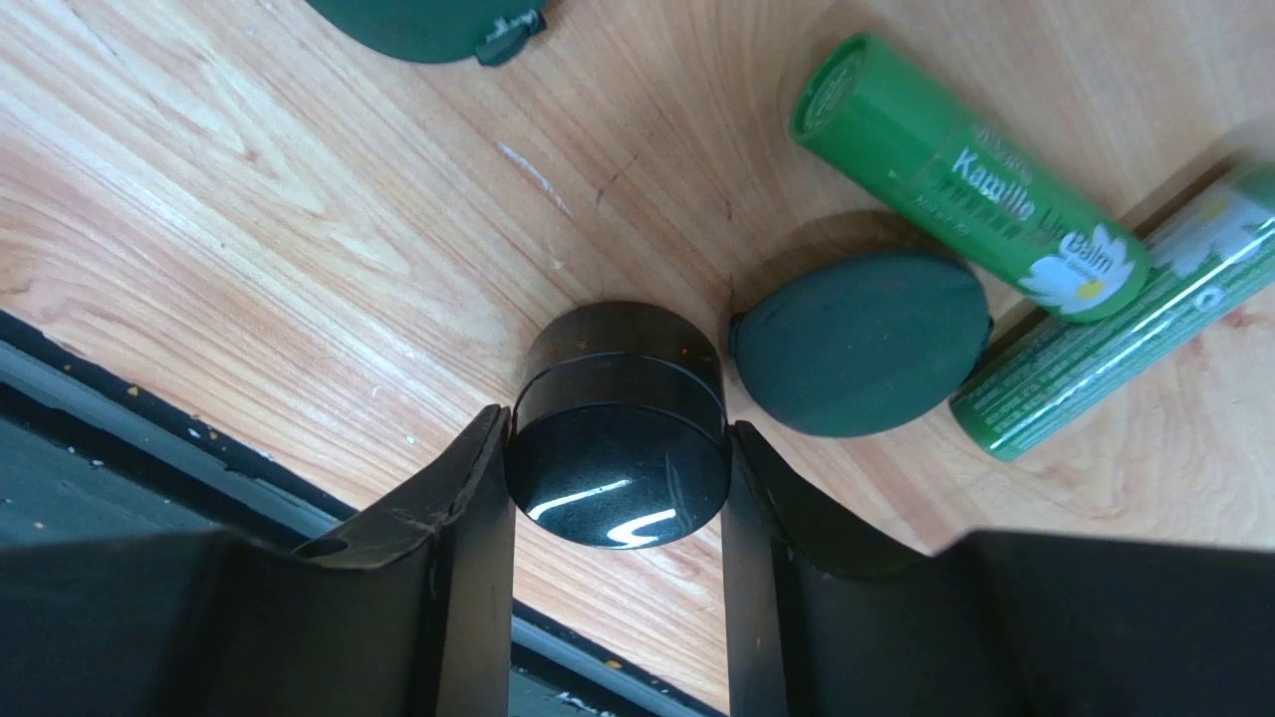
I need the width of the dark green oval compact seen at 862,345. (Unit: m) That'd be about 0.050m.
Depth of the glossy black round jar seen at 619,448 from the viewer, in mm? Somewhere near 121mm.
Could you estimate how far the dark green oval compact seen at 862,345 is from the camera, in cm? Approximately 13.0cm.
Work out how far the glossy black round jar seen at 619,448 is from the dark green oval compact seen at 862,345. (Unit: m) Close to 0.054m.
